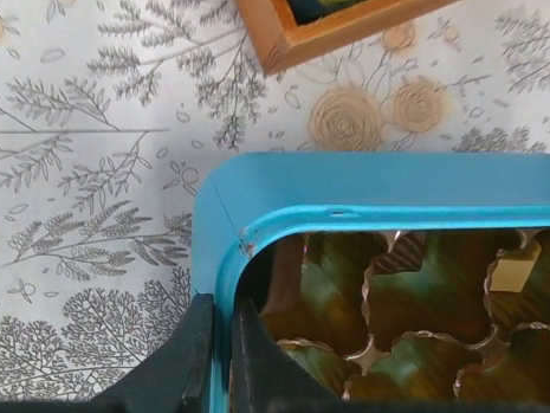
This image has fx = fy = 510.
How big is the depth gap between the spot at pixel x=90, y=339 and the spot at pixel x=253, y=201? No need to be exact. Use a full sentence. From the viewpoint, the spot at pixel x=90, y=339 is farther than the spot at pixel x=253, y=201 by approximately 10 cm.
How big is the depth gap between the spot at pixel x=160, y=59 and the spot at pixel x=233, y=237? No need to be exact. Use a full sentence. From the viewpoint, the spot at pixel x=160, y=59 is farther than the spot at pixel x=233, y=237 by approximately 13 cm.
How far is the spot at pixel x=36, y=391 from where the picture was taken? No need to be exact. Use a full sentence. The spot at pixel x=36, y=391 is at a depth of 24 cm.
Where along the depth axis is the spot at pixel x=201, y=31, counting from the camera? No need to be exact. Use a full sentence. The estimated depth of the spot at pixel x=201, y=31 from the camera is 26 cm.
